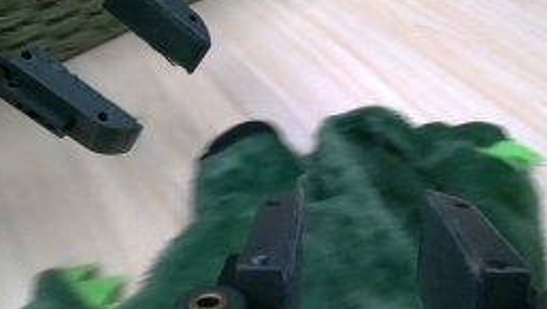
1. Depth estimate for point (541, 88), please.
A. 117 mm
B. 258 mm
B. 258 mm
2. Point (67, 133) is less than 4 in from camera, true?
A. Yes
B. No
B. No
